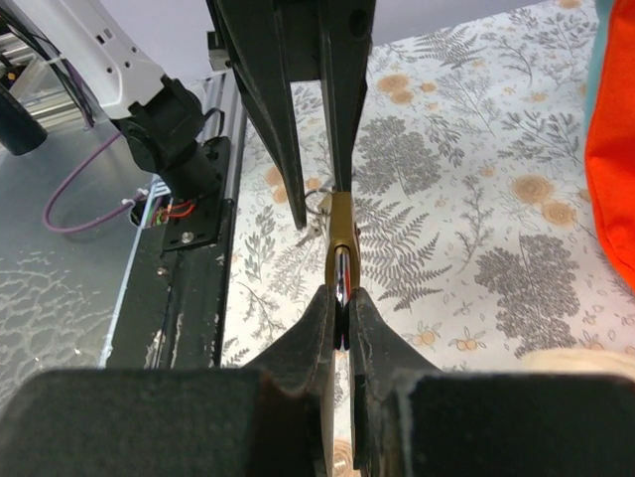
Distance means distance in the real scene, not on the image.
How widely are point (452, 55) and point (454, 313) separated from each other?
16.83 inches

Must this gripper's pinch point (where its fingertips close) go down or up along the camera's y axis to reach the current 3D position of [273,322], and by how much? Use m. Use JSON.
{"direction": "down", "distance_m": 0.062}

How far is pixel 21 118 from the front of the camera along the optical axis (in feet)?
2.535

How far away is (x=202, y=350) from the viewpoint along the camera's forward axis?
429mm

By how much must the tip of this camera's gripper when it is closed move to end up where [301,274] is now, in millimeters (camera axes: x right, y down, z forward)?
(-26, 18, 303)

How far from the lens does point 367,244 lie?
45.0cm

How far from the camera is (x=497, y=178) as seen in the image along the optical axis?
456mm

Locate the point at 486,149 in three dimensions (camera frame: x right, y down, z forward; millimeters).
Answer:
(197, -103, 487)

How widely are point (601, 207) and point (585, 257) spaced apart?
52mm

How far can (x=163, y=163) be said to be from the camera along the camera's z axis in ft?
1.658

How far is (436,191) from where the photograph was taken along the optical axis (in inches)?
18.45

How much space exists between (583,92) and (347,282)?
1.693 feet

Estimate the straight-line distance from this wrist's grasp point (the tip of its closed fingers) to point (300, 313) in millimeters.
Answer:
281

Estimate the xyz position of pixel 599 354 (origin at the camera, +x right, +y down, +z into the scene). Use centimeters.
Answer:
(18.2, 7.4, 26.2)

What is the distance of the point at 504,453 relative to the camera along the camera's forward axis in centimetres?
2.9

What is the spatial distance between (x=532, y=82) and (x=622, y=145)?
254 millimetres

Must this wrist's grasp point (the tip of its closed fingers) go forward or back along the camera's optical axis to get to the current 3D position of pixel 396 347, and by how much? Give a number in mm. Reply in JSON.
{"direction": "back", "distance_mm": 58}

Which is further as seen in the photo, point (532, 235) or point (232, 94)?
point (232, 94)

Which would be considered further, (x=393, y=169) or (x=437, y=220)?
(x=393, y=169)

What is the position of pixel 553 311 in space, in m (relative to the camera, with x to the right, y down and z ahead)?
(0.200, 0.062, 0.349)

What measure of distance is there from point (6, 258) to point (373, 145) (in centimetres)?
52.4

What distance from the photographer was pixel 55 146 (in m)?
0.783

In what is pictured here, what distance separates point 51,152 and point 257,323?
22.70 inches

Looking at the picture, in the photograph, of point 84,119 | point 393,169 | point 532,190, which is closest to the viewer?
point 532,190

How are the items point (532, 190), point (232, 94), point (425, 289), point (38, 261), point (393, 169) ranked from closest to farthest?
point (425, 289)
point (532, 190)
point (393, 169)
point (38, 261)
point (232, 94)

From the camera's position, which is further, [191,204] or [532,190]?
[191,204]

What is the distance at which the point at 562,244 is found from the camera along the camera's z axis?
384 mm
